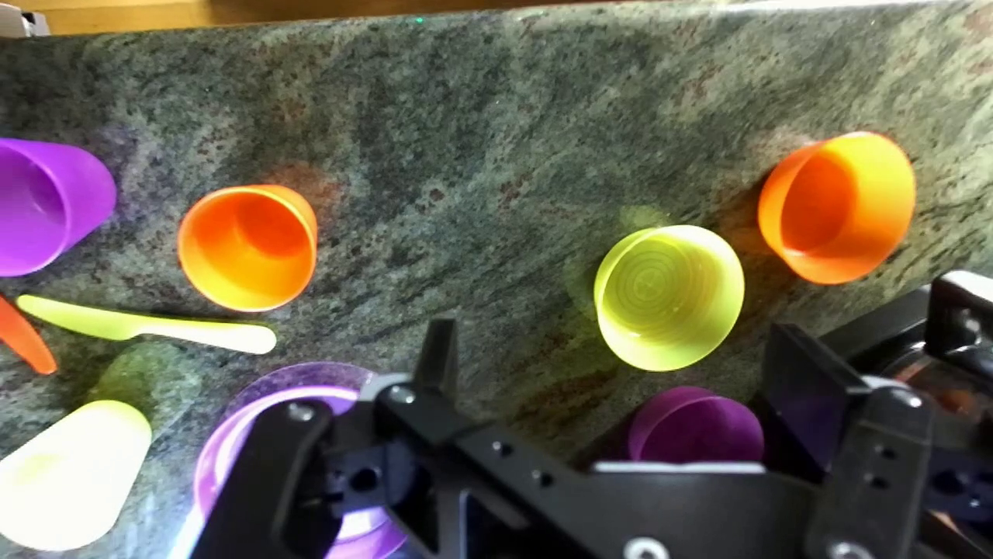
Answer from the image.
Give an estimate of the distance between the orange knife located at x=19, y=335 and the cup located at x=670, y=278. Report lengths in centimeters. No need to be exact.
50 centimeters.

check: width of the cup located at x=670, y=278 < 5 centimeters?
No.

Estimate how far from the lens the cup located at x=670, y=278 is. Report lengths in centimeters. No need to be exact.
49 centimeters.

